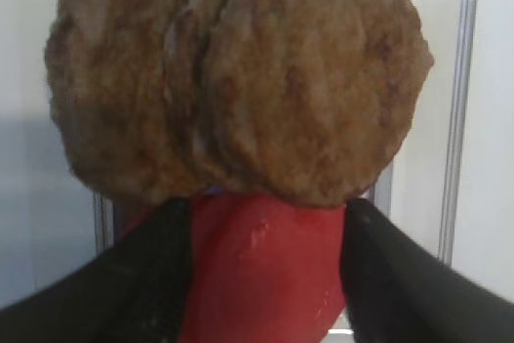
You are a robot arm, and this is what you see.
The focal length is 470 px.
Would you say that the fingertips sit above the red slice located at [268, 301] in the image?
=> Yes.
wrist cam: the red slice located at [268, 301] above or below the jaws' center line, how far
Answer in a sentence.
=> In the wrist view, the vertical jog that puts the tool tip in line with the red slice located at [268, 301] is 6.8 cm down.
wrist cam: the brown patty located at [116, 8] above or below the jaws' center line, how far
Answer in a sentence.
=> In the wrist view, the vertical jog that puts the tool tip in line with the brown patty located at [116, 8] is 5.1 cm up.
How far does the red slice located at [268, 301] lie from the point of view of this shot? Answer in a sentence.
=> The distance from the camera to the red slice located at [268, 301] is 19.8 cm.
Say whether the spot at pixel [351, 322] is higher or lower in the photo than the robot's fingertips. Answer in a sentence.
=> In the photo, the spot at pixel [351, 322] appears lower than the robot's fingertips.
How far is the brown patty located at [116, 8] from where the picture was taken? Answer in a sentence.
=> The camera depth at the brown patty located at [116, 8] is 14.5 cm.
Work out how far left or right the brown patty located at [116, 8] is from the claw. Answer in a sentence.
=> The left/right gap between the gripper fingers and the brown patty located at [116, 8] measures 4.6 cm left.
